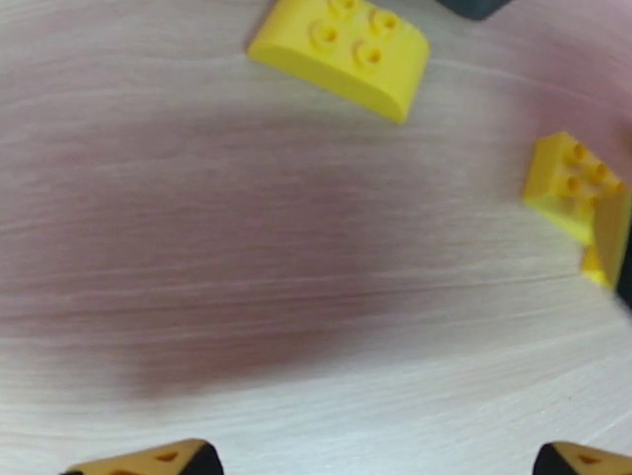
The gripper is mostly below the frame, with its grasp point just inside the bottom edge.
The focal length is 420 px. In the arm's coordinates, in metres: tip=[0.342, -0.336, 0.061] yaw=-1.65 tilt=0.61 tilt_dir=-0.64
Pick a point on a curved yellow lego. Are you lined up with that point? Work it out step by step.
Curved yellow lego: at (326, 36)
Going straight down, the gripper lands at: (328, 404)
Gap right in the image ~ -0.008 m
Gap up in the image ~ 0.123 m
Image right, in the arm's axes = (cos(yaw), sin(yaw)) = (cos(-1.65), sin(-1.65)) = (-0.079, -0.997)
Image up, in the arm's axes = (-sin(yaw), cos(yaw)) = (0.997, -0.079)
Move = gap right * image right + gap up * image up = -0.008 * (-0.079, -0.997) + 0.123 * (0.997, -0.079) = (0.123, -0.002) m
Target = tip + move = (0.342, -0.336) + (0.123, -0.002) = (0.465, -0.338) m
Length of the move = sqrt(0.123**2 + (-0.002)**2) = 0.123 m
Lined up (within 0.02 m)? 0.123 >= 0.02, so no
